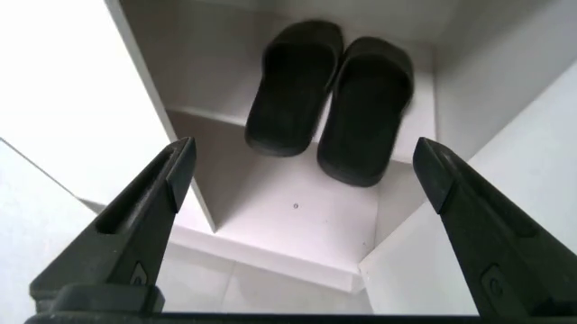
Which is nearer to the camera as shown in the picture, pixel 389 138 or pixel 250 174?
pixel 389 138

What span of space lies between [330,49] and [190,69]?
0.189 metres

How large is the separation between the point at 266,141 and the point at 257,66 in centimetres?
14.1

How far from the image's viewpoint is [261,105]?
34.0 centimetres

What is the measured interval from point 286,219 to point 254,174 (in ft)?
0.340

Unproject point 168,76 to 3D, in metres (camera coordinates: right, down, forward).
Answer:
(-0.158, -0.115, 0.392)

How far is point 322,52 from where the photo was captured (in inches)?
14.76

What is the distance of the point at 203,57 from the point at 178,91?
0.068 meters

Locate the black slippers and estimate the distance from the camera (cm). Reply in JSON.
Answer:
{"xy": [361, 112], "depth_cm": 33.0}

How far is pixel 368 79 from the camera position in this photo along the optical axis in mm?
349

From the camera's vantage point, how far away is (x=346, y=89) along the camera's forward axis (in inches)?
13.61

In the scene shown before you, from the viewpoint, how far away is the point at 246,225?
50.0 centimetres

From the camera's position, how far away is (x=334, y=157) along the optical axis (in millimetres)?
308

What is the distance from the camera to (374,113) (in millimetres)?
329

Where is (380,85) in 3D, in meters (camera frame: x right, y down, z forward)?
(0.111, -0.090, 0.345)

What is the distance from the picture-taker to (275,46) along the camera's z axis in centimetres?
37.6

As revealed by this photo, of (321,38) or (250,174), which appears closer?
(321,38)
